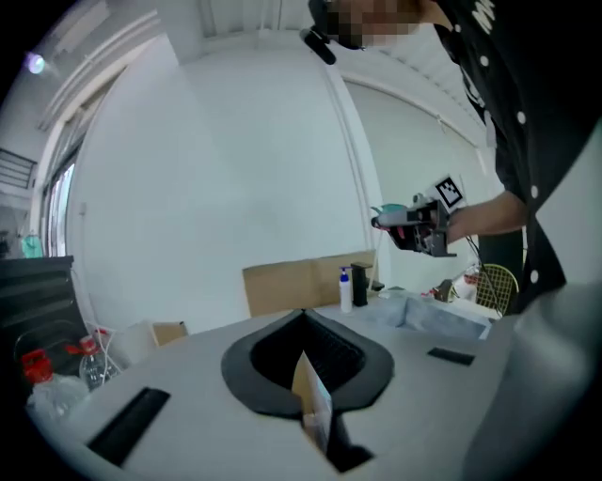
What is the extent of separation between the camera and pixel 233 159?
591mm

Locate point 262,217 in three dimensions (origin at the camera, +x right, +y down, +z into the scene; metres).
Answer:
(-0.174, -0.097, 0.614)

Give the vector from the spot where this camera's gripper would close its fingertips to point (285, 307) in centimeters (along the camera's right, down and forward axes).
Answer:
(-8.2, 25.2, 48.3)

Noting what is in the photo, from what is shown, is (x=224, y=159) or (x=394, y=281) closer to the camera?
(x=224, y=159)

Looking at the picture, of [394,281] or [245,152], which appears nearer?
[245,152]

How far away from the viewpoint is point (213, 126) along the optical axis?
567 millimetres

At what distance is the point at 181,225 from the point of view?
543mm

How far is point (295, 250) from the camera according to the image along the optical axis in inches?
25.08

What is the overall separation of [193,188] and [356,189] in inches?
31.63

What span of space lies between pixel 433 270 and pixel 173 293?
6.144 feet

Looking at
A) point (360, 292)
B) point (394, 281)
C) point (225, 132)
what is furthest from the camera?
point (394, 281)

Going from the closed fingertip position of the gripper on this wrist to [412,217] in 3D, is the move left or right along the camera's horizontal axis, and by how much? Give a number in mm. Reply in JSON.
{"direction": "right", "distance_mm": 197}

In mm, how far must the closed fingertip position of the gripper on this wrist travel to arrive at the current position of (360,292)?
477

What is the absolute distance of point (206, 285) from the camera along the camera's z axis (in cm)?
56.0

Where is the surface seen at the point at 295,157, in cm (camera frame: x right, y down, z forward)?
(-3.1, -40.8, 64.9)

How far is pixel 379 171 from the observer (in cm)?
93.6

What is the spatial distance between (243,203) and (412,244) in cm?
62.9

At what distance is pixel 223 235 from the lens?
1.905ft

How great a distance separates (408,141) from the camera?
1.023 m

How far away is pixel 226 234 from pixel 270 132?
558 millimetres

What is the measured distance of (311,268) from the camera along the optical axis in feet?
2.053

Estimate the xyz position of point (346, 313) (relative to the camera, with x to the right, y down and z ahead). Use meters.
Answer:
(0.168, 0.280, 0.488)

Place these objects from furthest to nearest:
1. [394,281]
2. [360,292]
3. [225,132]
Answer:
[394,281] → [225,132] → [360,292]

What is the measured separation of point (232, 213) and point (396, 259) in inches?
42.70

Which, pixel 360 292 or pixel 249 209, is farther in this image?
pixel 249 209

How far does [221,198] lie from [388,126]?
1506mm

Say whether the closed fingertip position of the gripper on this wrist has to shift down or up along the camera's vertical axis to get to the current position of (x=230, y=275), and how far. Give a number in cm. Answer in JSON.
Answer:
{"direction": "down", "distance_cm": 10.9}
